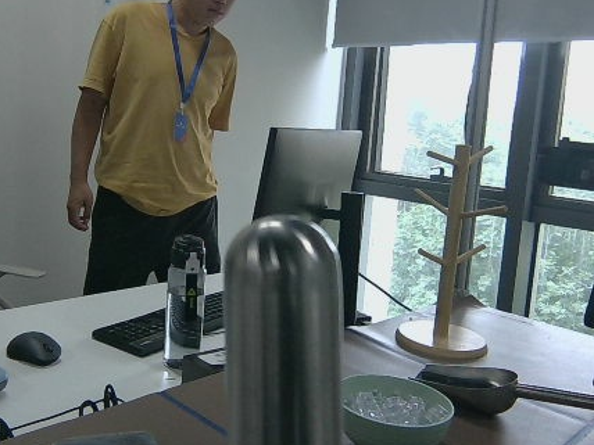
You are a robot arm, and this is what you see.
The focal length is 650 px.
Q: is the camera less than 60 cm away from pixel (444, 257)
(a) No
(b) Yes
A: (a) No
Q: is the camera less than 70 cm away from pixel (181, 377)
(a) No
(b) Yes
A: (a) No
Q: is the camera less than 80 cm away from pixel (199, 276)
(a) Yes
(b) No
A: (b) No
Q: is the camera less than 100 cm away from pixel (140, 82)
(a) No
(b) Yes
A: (a) No
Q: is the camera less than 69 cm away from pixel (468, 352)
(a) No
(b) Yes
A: (a) No
